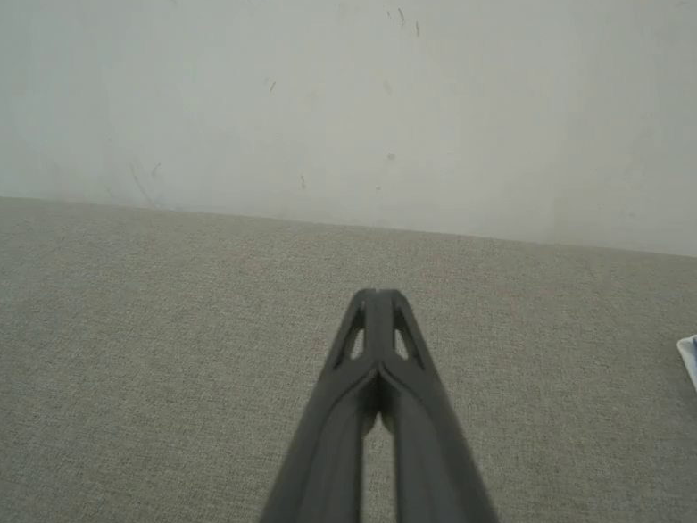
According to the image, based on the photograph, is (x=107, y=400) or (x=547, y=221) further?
(x=547, y=221)

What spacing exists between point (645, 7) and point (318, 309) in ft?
1.48

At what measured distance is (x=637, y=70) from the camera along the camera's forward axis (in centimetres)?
45.2

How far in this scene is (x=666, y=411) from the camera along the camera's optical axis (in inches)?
10.49

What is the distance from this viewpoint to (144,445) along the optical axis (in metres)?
0.26

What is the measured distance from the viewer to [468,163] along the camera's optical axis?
55.6 centimetres

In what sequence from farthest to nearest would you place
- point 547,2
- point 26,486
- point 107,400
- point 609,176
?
point 609,176 → point 547,2 → point 107,400 → point 26,486

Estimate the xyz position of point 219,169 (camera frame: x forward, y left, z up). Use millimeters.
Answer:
(652, 188, 135)

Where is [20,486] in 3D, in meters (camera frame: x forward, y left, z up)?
(0.243, 0.173, -0.119)

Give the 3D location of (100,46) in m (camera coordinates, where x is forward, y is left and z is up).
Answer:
(0.587, 0.328, 0.284)

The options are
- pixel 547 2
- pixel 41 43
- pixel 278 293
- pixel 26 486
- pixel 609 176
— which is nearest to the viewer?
pixel 26 486

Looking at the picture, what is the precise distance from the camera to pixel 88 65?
606mm

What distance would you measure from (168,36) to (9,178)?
0.42 m

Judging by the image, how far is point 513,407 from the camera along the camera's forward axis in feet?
0.89

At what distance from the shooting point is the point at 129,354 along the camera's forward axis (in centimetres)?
31.2

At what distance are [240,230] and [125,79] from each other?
0.31m

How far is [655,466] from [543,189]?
387 mm

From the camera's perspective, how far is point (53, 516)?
0.23 m

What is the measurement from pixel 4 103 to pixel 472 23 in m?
0.69

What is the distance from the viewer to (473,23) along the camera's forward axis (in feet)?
1.53

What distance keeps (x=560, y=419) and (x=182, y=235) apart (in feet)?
1.26

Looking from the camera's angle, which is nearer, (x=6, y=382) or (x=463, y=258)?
(x=6, y=382)
